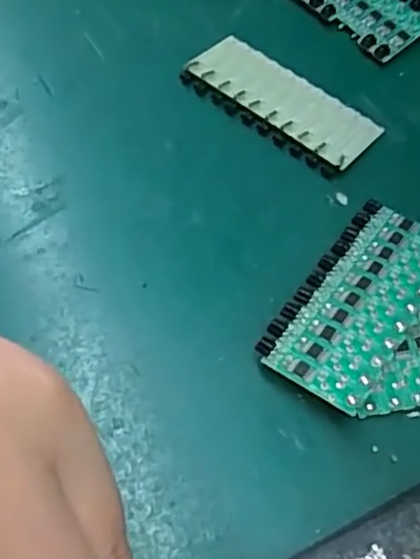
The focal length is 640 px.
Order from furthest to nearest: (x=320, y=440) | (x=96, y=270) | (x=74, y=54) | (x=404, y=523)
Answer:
(x=74, y=54)
(x=96, y=270)
(x=320, y=440)
(x=404, y=523)

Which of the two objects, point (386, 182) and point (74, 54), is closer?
point (386, 182)

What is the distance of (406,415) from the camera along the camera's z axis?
200 millimetres

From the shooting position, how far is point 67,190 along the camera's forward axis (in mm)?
238

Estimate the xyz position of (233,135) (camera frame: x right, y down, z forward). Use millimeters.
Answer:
(9, -58, 257)

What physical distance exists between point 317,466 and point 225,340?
4.9 centimetres

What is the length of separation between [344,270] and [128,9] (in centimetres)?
16.4

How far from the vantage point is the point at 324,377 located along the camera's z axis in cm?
19.4

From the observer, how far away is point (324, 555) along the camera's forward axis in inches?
6.68

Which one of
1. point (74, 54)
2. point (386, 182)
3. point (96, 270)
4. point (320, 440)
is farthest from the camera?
point (74, 54)

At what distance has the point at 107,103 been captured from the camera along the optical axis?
0.26 meters

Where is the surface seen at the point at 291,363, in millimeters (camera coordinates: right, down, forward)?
(25, 26, 196)

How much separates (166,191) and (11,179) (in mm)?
58

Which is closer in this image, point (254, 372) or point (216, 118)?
point (254, 372)

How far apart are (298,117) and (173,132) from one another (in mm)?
51

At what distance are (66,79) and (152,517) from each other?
0.18 meters

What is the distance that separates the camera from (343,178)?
246 mm

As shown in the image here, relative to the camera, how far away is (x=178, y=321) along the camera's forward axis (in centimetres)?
21.3

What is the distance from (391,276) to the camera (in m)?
0.22

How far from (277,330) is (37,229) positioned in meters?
0.09

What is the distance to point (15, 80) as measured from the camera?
0.872 feet

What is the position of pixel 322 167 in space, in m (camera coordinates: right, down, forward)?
(0.043, -0.043, 0.248)

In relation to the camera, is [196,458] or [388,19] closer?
[196,458]
